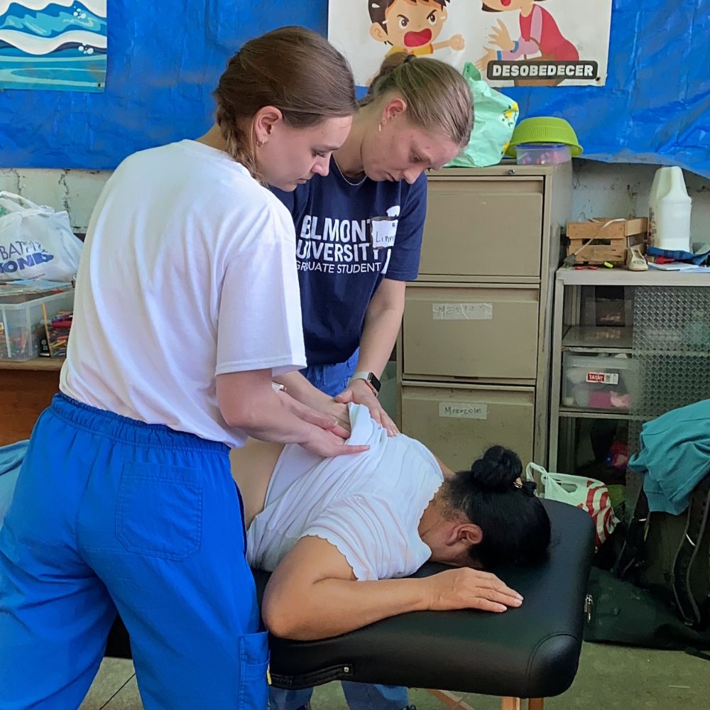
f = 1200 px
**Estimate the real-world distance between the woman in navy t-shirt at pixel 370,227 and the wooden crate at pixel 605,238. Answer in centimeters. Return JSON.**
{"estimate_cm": 111}

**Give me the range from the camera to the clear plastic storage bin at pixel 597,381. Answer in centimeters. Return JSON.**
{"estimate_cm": 355}

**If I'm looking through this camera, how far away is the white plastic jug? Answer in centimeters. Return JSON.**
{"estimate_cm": 354}

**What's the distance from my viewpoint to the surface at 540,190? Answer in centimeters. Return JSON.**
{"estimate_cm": 337}

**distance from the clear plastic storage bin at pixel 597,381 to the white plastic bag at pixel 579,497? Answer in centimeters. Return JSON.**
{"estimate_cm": 37}

